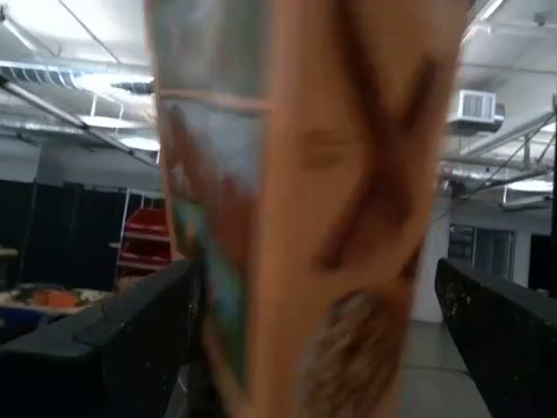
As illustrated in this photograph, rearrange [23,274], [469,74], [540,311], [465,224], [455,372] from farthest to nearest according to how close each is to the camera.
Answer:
[465,224] → [455,372] → [23,274] → [469,74] → [540,311]

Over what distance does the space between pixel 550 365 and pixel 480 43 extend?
3395 mm

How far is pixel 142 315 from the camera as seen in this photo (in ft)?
0.237

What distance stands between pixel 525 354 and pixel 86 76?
4.204 metres

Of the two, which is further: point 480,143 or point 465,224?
point 465,224

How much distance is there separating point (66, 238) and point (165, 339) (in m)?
4.328

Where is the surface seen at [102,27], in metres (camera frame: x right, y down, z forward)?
(-1.462, -1.513, 3.176)

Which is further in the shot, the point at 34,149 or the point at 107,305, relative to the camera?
the point at 34,149

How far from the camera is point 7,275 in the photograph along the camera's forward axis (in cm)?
366.7

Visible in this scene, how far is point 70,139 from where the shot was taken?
183.82 inches

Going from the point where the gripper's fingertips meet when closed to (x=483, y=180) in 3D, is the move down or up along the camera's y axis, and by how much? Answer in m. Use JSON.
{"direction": "up", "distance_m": 0.393}

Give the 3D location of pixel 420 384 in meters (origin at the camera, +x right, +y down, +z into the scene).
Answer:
(1.480, 1.830, 3.815)

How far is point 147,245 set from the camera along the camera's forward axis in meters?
3.918

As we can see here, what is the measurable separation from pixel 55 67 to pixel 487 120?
407.4 cm

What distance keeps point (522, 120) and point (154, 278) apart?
14.972ft

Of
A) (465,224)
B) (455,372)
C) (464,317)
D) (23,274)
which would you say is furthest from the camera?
(465,224)

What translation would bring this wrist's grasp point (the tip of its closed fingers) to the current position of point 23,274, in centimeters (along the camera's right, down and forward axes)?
(-248.5, 61.7, 359.6)

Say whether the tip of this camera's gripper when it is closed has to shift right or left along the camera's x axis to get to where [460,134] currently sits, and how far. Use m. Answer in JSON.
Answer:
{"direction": "right", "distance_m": 1.846}

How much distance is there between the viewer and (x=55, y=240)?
3.831 m

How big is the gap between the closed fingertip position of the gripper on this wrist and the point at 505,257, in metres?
5.589

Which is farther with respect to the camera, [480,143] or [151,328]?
[480,143]

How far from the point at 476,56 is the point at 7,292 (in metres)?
4.201

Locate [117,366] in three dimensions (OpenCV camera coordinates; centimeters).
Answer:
(-2.7, 2.7, 6.4)

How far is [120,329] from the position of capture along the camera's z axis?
2.57 inches

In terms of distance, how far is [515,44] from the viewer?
2.766 meters

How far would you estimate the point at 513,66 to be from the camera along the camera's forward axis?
10.009ft

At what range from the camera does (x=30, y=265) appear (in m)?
3.739
